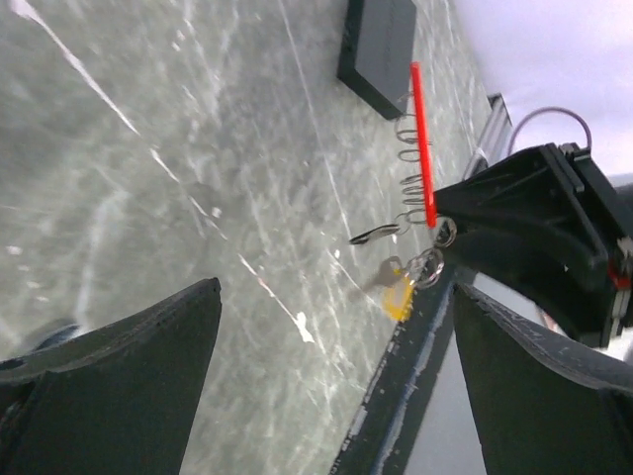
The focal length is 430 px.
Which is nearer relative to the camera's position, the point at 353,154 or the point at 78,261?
the point at 78,261

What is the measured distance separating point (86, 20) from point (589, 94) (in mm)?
793

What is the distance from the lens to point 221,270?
334mm

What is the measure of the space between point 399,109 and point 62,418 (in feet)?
1.545

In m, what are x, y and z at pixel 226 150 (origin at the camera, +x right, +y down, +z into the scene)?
(-0.070, -0.068, 0.343)

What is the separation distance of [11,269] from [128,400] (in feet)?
0.632

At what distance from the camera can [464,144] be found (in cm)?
67.5

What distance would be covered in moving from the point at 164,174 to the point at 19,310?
0.387ft

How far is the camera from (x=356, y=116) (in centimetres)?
46.9

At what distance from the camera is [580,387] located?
6.3 centimetres

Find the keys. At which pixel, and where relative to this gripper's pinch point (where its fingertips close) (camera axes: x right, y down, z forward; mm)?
(398, 286), offset (91, 40, 356)

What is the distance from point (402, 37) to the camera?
503 mm

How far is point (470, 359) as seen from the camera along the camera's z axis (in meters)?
0.122

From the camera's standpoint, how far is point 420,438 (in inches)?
20.42

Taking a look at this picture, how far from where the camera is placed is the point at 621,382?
6.3 cm

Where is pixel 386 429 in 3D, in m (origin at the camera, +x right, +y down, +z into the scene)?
(0.079, 0.215, 0.470)

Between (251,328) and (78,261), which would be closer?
(78,261)

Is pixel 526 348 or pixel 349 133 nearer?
pixel 526 348
